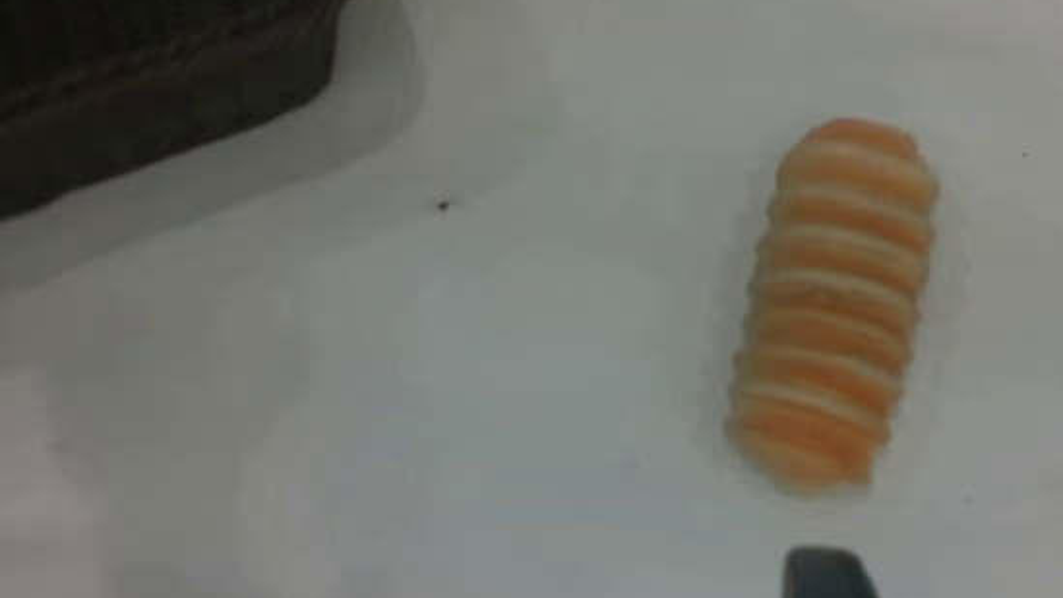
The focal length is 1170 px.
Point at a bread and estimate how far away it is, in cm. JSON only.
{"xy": [833, 310], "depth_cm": 42.0}
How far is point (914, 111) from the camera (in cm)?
49.6
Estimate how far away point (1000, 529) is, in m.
0.428
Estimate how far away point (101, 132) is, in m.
0.471
